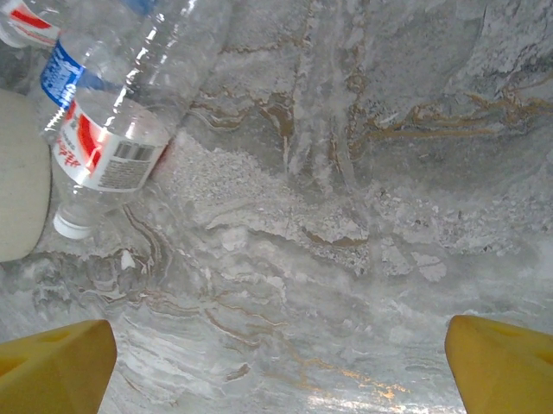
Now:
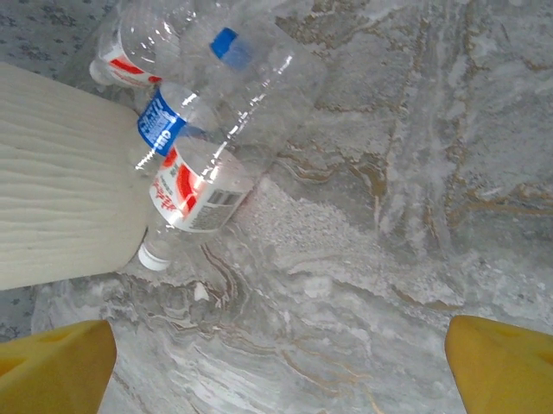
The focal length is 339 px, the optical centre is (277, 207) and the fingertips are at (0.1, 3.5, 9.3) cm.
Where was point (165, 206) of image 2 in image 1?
[69, 163]
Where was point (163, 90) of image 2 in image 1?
[63, 39]
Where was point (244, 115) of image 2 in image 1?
[149, 58]
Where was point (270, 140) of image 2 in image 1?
[180, 86]
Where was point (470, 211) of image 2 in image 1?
[370, 141]
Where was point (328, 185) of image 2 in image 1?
[240, 131]
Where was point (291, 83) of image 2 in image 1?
[199, 25]
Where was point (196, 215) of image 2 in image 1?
[103, 171]
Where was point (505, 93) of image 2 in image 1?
[398, 15]
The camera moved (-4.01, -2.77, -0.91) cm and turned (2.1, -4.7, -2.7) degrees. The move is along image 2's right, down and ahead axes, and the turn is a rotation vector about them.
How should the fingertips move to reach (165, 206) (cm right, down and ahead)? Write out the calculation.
Match in image 1: (69, 163)
Lens distortion: small
Corrected for the turn = (69, 163) rotated by (-2.1, 4.7, 2.7) degrees = (108, 169)
Parallax in x = 108 - 165 = -57 px
Pixels from centre = 108 - 277 = -169 px
Depth = (focal length * move right - pixels from centre * move ahead) / parallax = (339 * (-4.01) - (-169) * (-0.91)) / (-57) = (-1359.39 - 153.79) / (-57) = -1513.18 / (-57) = 26.5 cm
Right of the camera = (x - centre x) * depth / focal length = (165 - 277) * 26.5 / 339 = -8.8 cm
Down from the camera = (y - centre y) * depth / focal length = (206 - 207) * 26.5 / 339 = -0.1 cm
From the fingertips = (right, down, depth) - fingertips = (-8.8, -0.1, 26.5) - (0.1, 3.5, 9.3) = (-8.9, -3.6, 17.2) cm
Between the fingers? no
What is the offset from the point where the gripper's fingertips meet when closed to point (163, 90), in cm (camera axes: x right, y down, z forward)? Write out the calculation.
Match in image 1: (63, 39)
Lens distortion: small
Corrected for the turn = (63, 39) rotated by (-2.1, 4.7, 2.7) degrees = (110, 53)
Parallax in x = 110 - 163 = -53 px
Pixels from centre = 110 - 277 = -167 px
Depth = (focal length * move right - pixels from centre * move ahead) / parallax = (339 * (-4.01) - (-167) * (-0.91)) / (-53) = (-1359.39 - 151.97) / (-53) = -1511.36 / (-53) = 28.5 cm
Right of the camera = (x - centre x) * depth / focal length = (163 - 277) * 28.5 / 339 = -9.6 cm
Down from the camera = (y - centre y) * depth / focal length = (90 - 207) * 28.5 / 339 = -9.8 cm
From the fingertips = (right, down, depth) - fingertips = (-9.6, -9.8, 28.5) - (0.1, 3.5, 9.3) = (-9.7, -13.3, 19.2) cm
Between the fingers? no
